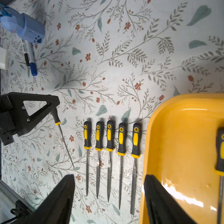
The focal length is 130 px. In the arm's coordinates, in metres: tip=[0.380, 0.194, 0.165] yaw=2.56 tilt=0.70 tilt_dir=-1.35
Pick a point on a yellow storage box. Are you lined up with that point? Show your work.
Yellow storage box: pixel (185, 135)
Going straight down, the gripper lands at: (144, 149)
Gap right in the picture ≈ 0.048 m
Gap up in the picture ≈ 0.013 m
Picture right, in the arm's axes = (cos(yaw), sin(yaw)) = (cos(2.56), sin(2.56)) = (-0.836, 0.549)
Picture up, in the arm's axes = (-sin(yaw), cos(yaw)) = (-0.549, -0.836)
Move = gap right × picture right + gap up × picture up = 0.048 × (-0.836, 0.549) + 0.013 × (-0.549, -0.836) = (-0.047, 0.015) m
New position = tip + move = (0.380, 0.194) + (-0.047, 0.015) = (0.333, 0.209) m
Length of the move = √((-0.047)² + 0.015²) = 0.049 m
Lined up (within 0.02 m)? 0.049 ≥ 0.02, so no
